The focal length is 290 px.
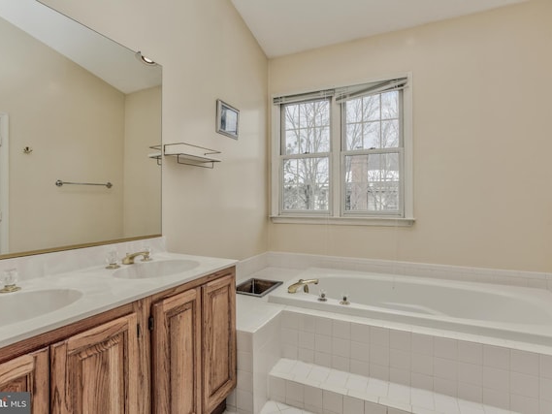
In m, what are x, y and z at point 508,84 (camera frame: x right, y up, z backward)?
(1.93, 1.01, -2.45)

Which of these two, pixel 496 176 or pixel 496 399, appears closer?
pixel 496 399

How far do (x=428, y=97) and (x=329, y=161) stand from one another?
106cm

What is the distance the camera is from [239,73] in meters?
2.76

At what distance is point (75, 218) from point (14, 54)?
72 cm

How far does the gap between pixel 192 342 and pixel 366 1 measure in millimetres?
2942

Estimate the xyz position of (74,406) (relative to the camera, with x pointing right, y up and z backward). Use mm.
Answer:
(-592, -586, -854)

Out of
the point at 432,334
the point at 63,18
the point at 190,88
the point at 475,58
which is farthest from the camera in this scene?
the point at 475,58

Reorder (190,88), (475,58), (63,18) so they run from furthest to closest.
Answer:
1. (475,58)
2. (190,88)
3. (63,18)

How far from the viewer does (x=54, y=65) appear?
133 centimetres

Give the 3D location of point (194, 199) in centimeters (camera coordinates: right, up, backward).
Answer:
(-61, 6, -218)

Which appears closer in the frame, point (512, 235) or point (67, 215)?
point (67, 215)

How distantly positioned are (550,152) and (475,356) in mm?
1838

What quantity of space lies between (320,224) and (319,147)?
32.5 inches

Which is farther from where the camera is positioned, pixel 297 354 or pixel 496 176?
pixel 496 176

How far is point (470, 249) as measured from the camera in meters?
2.59

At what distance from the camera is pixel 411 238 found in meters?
2.78

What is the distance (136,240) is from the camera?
172cm

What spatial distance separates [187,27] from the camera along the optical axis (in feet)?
6.95

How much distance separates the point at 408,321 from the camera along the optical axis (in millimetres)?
1793

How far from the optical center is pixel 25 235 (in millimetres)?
1232

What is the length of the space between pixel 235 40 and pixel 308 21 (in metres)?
0.73

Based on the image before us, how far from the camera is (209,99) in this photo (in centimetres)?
234
